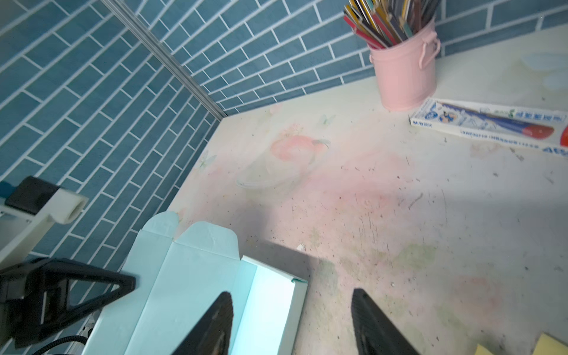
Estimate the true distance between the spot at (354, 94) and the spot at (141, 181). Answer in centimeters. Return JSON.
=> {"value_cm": 72.0}
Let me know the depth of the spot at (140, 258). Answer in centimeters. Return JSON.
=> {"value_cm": 24.6}
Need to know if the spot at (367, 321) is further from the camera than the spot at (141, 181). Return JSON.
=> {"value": false}
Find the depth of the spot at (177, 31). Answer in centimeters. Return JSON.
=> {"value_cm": 62.3}
